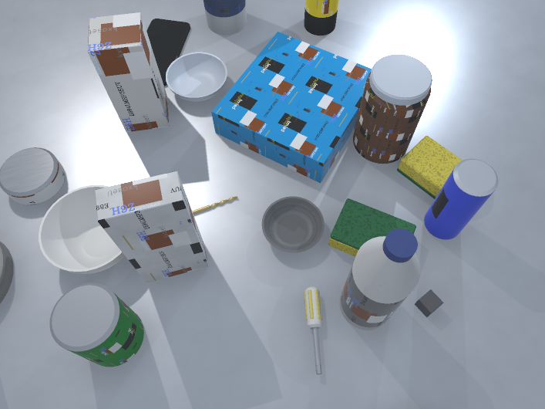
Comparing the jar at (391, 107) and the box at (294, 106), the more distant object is the box.
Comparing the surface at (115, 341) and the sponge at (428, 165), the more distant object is the sponge at (428, 165).
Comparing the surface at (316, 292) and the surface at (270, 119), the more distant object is the surface at (270, 119).
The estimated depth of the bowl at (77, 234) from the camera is 0.648 m.
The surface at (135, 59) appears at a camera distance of 0.612 m.
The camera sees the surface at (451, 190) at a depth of 0.551 m.
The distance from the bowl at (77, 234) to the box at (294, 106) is 0.369 m.
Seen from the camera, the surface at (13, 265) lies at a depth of 0.629 m.
